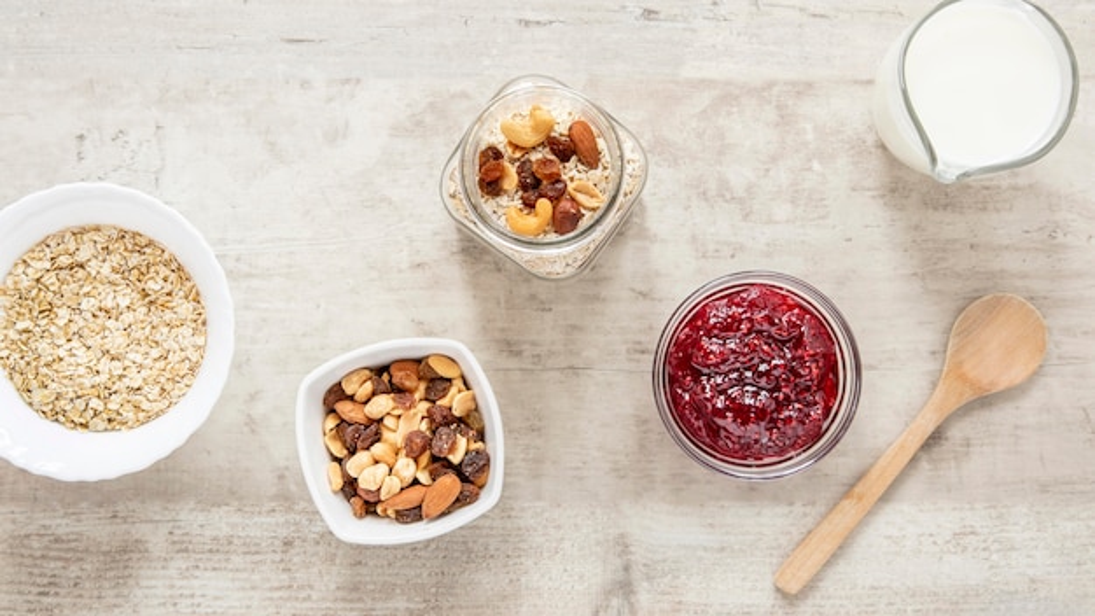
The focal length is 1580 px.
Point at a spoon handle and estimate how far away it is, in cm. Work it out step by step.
Position in the image: (864, 494)
Endpoints: (781, 588), (955, 389)
Size in the image = sqrt((955 - 781)**2 + (588 - 389)**2) = 264 px
Physical size ~ 13.5 cm
Depth = focal length * physical size / size in the image = 1580 * 13.5 / 264 = 80.8 cm
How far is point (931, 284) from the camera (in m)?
0.82
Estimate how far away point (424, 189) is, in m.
0.81
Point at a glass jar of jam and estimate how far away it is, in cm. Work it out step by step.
Position in the image: (756, 375)
Endpoints: (744, 273), (770, 478)
Size in the image = sqrt((770 - 744)**2 + (478 - 273)**2) = 207 px
Physical size ~ 9.9 cm
Depth = focal length * physical size / size in the image = 1580 * 9.9 / 207 = 75.6 cm
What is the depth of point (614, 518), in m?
0.81
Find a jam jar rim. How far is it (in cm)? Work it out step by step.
Position in the image: (843, 373)
Endpoints: (747, 272), (781, 476)
Size in the image = sqrt((781 - 747)**2 + (476 - 272)**2) = 207 px
Physical size ~ 10.1 cm
Depth = focal length * physical size / size in the image = 1580 * 10.1 / 207 = 77.1 cm
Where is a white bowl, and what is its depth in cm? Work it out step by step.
Position in the image: (320, 455)
Endpoints: (322, 517), (473, 356)
Size in the image = sqrt((473 - 322)**2 + (517 - 356)**2) = 221 px
Physical size ~ 10.6 cm
Depth = focal length * physical size / size in the image = 1580 * 10.6 / 221 = 75.8 cm
